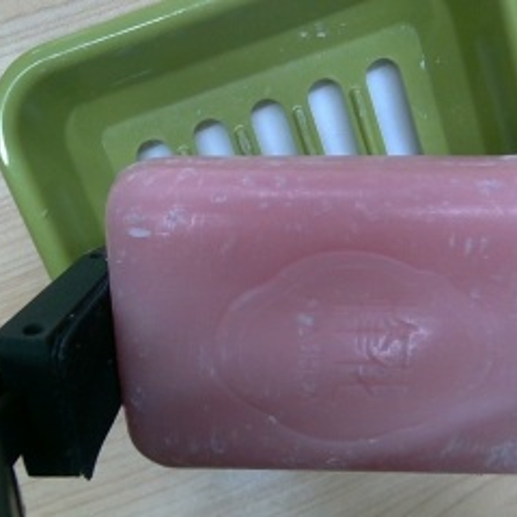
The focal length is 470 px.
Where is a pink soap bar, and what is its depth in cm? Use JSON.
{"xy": [356, 296], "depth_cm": 6.5}
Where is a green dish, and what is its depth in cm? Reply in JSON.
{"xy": [119, 87], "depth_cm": 12.2}
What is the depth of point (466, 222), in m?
0.06
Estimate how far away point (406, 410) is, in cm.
7.1
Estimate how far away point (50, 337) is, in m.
0.06
